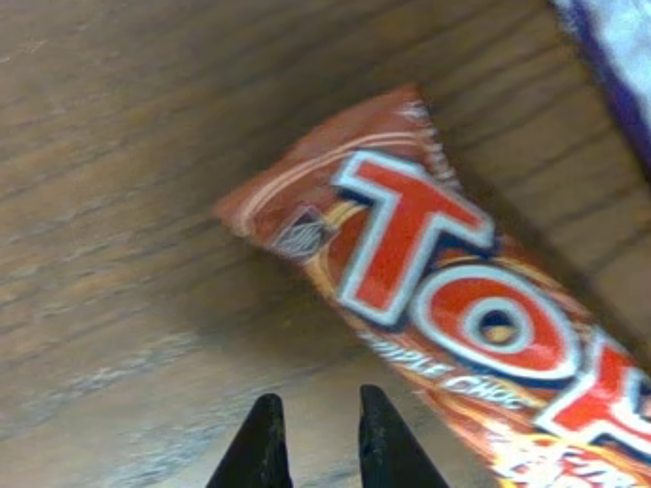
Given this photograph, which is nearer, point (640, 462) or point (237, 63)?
point (640, 462)

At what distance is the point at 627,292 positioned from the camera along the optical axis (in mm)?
149

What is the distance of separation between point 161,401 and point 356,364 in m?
0.05

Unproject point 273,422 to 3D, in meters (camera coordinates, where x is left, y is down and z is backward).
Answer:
(0.007, 0.023, -0.081)

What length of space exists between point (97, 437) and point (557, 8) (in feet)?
0.50

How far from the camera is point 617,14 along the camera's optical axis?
125 mm

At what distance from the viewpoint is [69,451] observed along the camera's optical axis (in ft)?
0.47

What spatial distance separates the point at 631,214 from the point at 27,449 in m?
0.15

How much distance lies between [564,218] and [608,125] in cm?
2.5

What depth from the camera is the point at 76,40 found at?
147 mm

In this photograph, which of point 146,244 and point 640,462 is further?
point 146,244

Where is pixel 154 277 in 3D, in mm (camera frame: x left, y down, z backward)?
(41, 8, -146)

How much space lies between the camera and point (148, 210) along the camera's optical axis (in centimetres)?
14.6

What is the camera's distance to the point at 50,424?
144 millimetres

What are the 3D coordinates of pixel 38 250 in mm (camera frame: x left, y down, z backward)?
(69, 2, -145)

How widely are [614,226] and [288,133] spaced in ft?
0.27

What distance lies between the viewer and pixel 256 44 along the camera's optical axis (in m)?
0.15

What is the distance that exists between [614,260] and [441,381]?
0.184ft

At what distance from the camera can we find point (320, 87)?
0.15 m

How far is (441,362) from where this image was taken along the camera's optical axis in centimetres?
12.4
